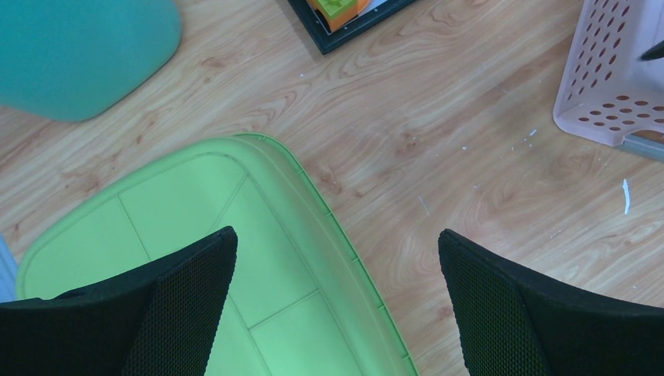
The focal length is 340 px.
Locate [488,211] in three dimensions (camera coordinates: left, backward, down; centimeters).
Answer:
(-14.7, -33.1, 2.0)

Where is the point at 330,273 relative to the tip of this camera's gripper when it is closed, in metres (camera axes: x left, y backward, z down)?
(0.005, -0.110, 0.044)

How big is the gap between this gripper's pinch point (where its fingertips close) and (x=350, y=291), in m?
0.133

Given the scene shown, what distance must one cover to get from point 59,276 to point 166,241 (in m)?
0.092

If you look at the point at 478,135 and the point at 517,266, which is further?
the point at 478,135

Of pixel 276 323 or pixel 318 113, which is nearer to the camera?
pixel 276 323

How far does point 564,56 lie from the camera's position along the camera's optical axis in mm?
342

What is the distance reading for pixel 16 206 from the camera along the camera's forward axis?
14.04 inches

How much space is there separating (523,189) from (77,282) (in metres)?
0.404

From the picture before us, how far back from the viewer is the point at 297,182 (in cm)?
31.5

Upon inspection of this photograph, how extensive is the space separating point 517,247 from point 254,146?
0.870 feet

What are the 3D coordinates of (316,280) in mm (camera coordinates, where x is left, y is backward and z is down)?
(16, -256, 67)

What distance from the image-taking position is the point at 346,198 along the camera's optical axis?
0.340 meters

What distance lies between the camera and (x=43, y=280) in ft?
0.878

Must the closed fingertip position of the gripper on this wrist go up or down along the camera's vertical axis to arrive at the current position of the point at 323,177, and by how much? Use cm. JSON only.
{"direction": "up", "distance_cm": 3.3}

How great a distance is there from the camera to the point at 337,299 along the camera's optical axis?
0.255 metres

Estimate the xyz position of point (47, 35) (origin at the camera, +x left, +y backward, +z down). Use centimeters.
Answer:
(21.8, -25.0, -11.7)

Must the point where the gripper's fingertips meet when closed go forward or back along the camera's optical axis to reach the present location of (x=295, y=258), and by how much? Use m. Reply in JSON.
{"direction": "forward", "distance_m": 0.109}

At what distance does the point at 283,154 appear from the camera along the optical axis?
1.125 feet

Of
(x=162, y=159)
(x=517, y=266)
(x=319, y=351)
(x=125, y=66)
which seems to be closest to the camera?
(x=517, y=266)

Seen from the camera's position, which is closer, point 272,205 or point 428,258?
point 272,205

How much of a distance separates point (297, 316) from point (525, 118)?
0.945 ft

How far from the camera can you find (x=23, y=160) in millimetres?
361

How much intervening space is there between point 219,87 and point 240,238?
0.183m

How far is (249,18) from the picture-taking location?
0.365 meters

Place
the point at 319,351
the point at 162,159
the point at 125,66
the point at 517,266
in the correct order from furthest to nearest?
the point at 125,66 > the point at 162,159 > the point at 319,351 > the point at 517,266
